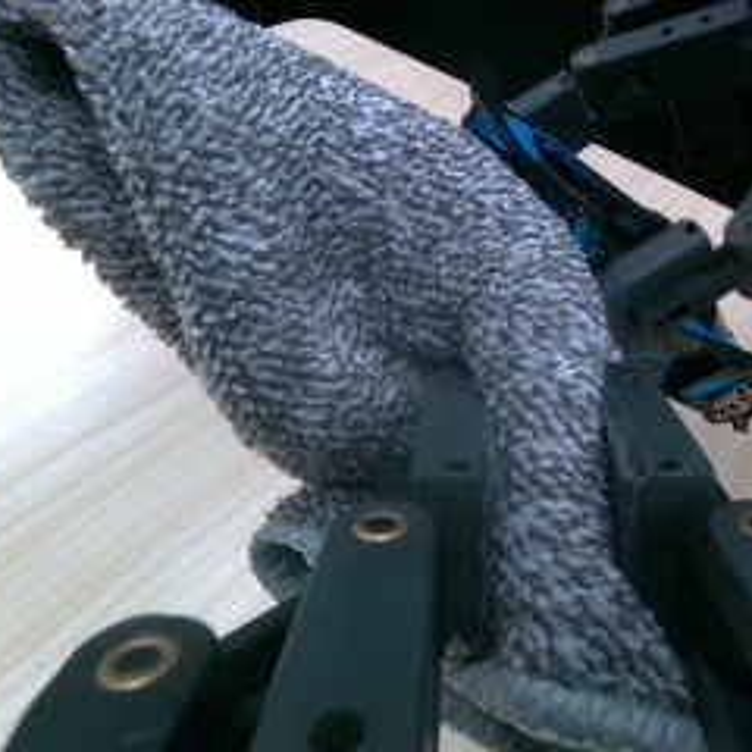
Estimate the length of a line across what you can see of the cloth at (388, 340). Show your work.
Physical size: about 6.1 cm
Opposite edges: (238, 433), (566, 230)
Size in the image = sqrt((566 - 238)^2 + (433 - 230)^2) = 386 px
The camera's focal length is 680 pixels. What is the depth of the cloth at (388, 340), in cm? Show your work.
Distance = focal length * physical size / size in the image = 680 * 6.1 / 386 = 10.7 cm
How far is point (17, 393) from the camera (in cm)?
25.1
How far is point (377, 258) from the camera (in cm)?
10.8
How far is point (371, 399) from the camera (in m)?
0.105
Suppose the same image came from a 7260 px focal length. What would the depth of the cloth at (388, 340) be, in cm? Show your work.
Distance = focal length * physical size / size in the image = 7260 * 6.1 / 386 = 114.7 cm
